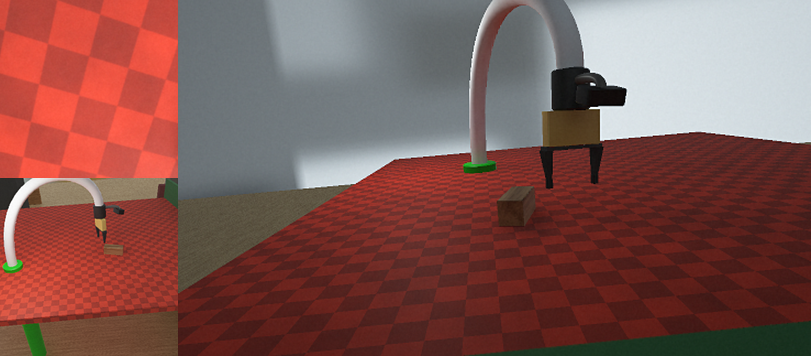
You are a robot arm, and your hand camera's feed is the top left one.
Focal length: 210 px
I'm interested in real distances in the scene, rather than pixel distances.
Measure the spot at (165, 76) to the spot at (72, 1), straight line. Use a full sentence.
The spot at (72, 1) lies at a distance from the spot at (165, 76) of about 8.4 centimeters.
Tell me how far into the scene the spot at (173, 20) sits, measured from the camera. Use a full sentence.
Relative to the camera, the spot at (173, 20) sits at a depth of 14.5 centimeters.
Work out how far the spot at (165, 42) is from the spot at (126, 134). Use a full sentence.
The direct distance between the spot at (165, 42) and the spot at (126, 134) works out to 7.6 centimeters.
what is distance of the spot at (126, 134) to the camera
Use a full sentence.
Looking through the camera, the spot at (126, 134) is about 15.9 centimeters away.
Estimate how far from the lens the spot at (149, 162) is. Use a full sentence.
Seen from the camera, the spot at (149, 162) lies at a depth of 16.0 centimeters.
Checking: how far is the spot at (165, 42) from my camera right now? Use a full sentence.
The scene depth at the spot at (165, 42) is 14.7 centimeters.
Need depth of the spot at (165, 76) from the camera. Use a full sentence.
The camera is separated from the spot at (165, 76) by 15.0 centimeters.
